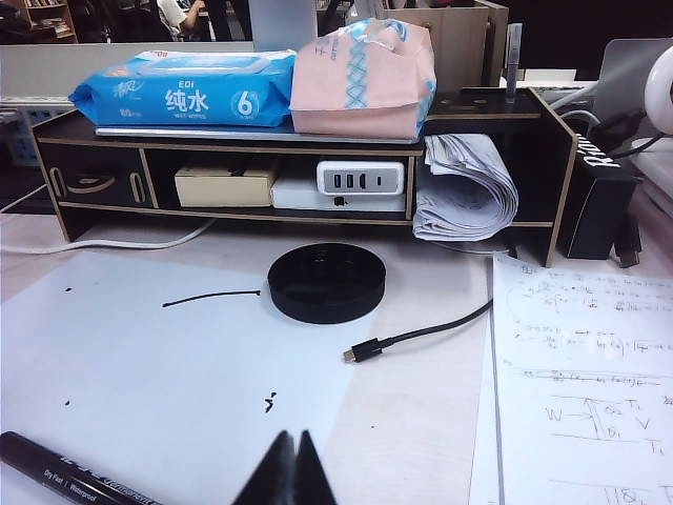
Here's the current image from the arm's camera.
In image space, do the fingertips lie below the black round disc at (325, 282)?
yes
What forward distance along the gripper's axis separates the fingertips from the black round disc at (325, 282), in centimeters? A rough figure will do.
26
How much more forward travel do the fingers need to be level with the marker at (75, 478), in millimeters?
83
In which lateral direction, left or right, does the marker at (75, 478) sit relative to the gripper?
left
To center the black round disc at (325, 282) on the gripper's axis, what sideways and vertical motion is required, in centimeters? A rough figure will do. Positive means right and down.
(-1, 15)
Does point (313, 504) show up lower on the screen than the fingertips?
yes
